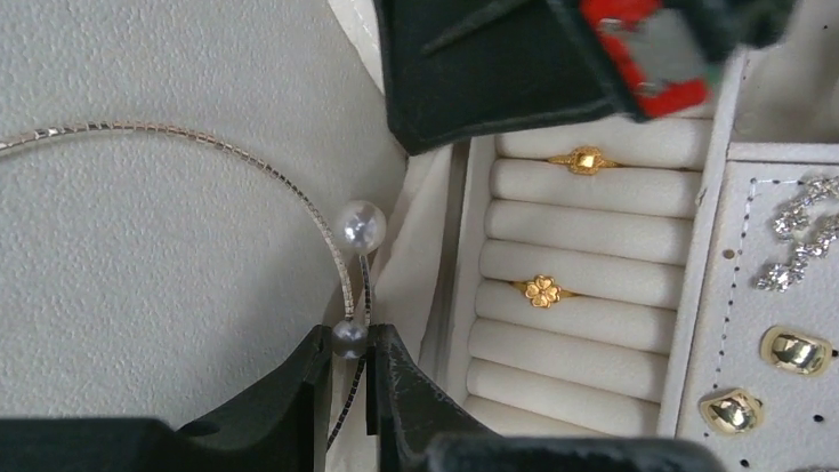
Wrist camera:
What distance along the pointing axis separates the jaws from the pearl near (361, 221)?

2.2 centimetres.

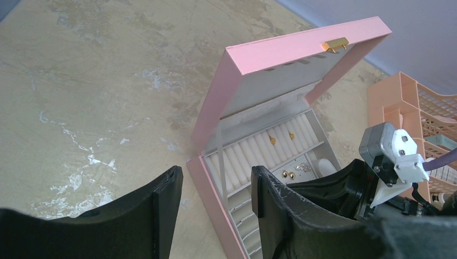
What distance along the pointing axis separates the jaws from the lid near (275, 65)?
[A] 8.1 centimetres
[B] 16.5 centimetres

A

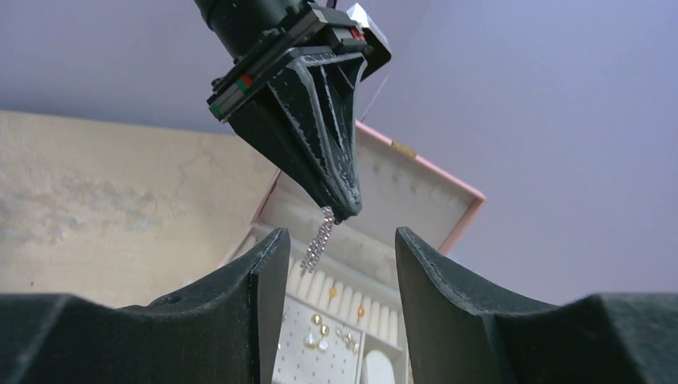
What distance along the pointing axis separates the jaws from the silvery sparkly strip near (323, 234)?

1.9 centimetres.

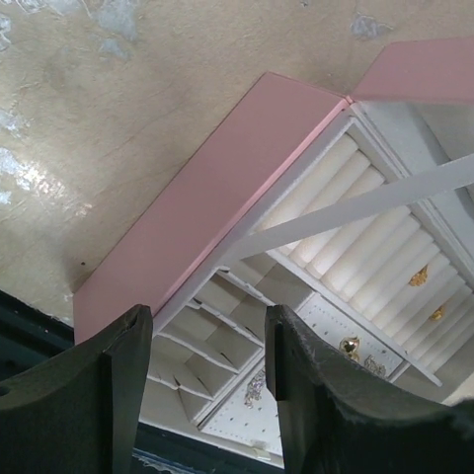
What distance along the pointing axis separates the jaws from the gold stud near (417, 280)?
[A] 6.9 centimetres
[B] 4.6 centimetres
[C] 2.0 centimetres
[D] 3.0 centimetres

A

